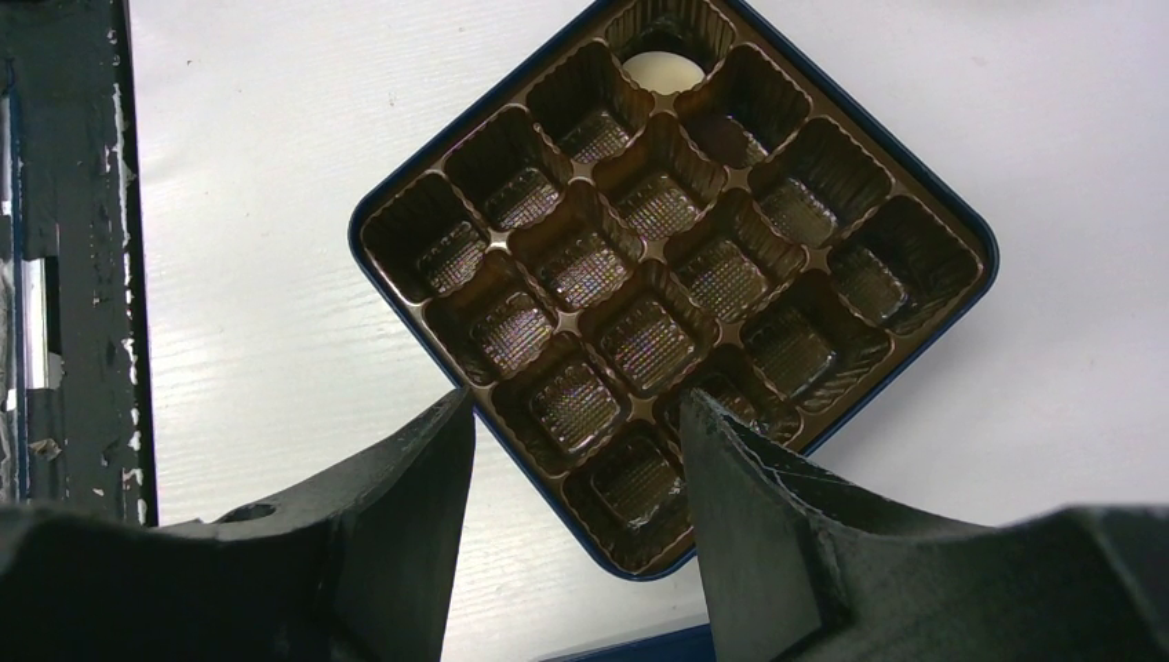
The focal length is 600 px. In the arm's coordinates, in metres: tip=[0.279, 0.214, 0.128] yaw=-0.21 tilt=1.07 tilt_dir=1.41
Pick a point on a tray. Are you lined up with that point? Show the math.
Tray: pixel (634, 244)
Spot straight below the gripper: (600, 417)
Error right in the image ~ 0.016 m
Error up in the image ~ 0.069 m
Image right, in the arm's axes = (cos(yaw), sin(yaw)) = (cos(-0.21), sin(-0.21)) = (0.978, -0.208)
Image up, in the arm's axes = (-sin(yaw), cos(yaw)) = (0.208, 0.978)
Move = error right * image right + error up * image up = 0.016 * (0.978, -0.208) + 0.069 * (0.208, 0.978) = (0.030, 0.064) m
Target = tip + move = (0.279, 0.214) + (0.030, 0.064) = (0.309, 0.278) m
Distance to move = sqrt(0.030**2 + 0.064**2) = 0.071 m
Lined up (within 0.02 m)? 0.071 >= 0.02, so no
